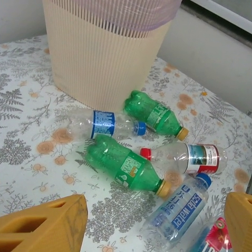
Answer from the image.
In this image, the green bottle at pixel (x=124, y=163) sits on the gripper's left.
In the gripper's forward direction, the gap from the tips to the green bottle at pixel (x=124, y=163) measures 22 centimetres.
